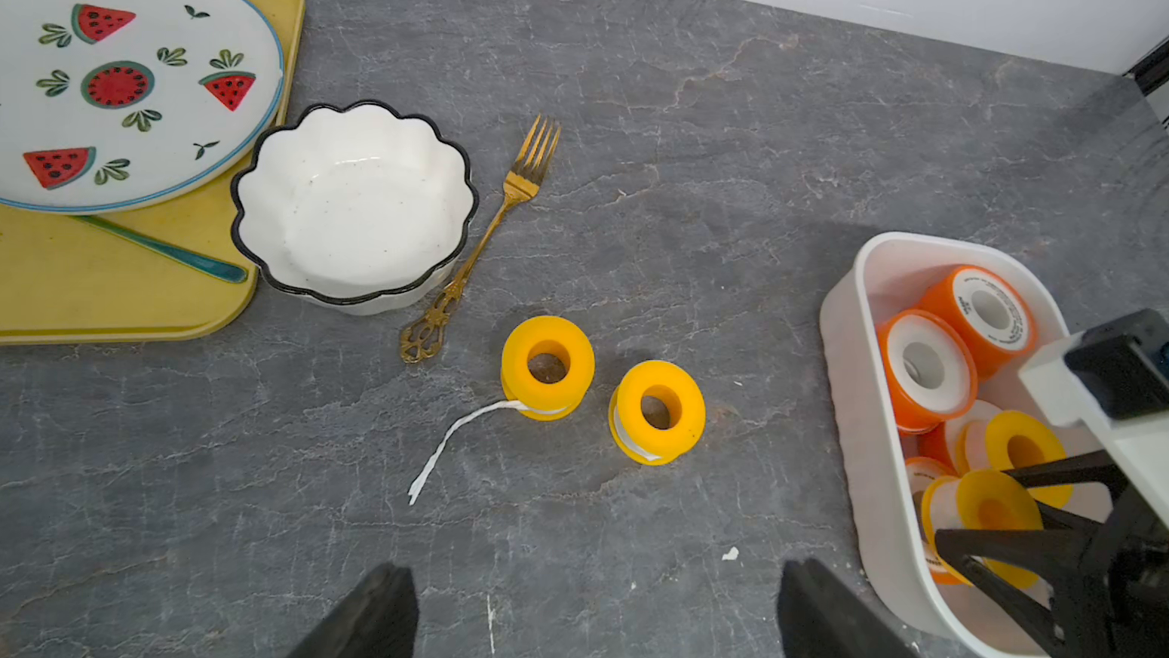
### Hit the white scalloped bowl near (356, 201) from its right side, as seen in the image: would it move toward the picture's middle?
No

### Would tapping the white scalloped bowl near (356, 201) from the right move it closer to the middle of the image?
No

